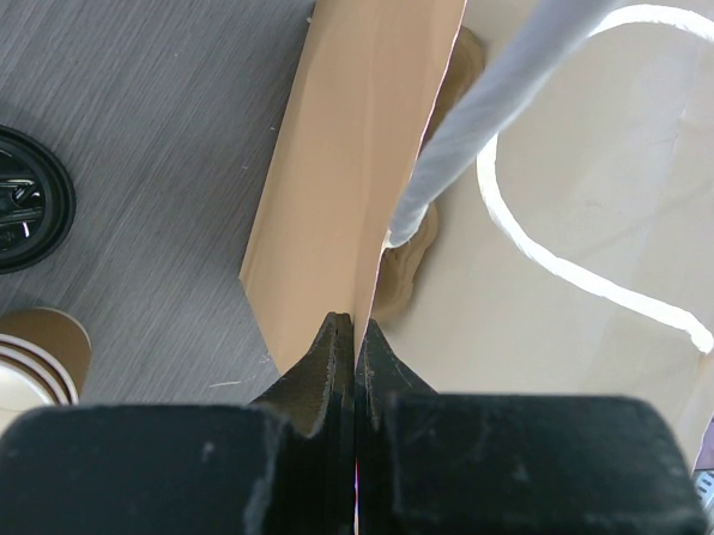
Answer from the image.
Under 90 mm from the camera, pixel x=24, y=389? Yes or no?
=> no
Under 700 mm from the camera, pixel x=186, y=388? Yes or no?
=> yes
Under 50 mm from the camera, pixel x=210, y=499? Yes or no?
=> yes
Under 700 mm from the camera, pixel x=137, y=347? Yes or no?
=> yes
Under 480 mm from the camera, pixel x=216, y=182? Yes or no?
=> yes
Under 200 mm from the camera, pixel x=62, y=163? Yes or no?
=> no
What's the distance from my viewpoint to pixel x=283, y=17?
=> 328 mm
Distance from pixel x=62, y=163 to pixel x=137, y=347?
=> 137 mm
